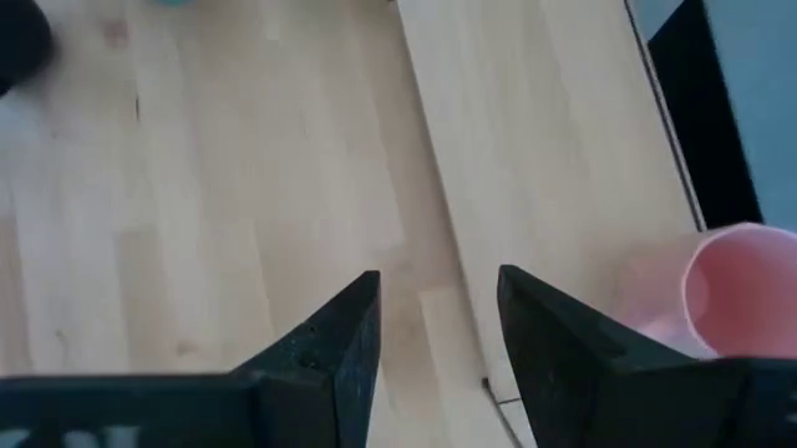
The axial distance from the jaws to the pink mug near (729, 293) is 16.7 cm.
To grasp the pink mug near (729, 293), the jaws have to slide right.
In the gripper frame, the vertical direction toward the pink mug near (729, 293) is down.
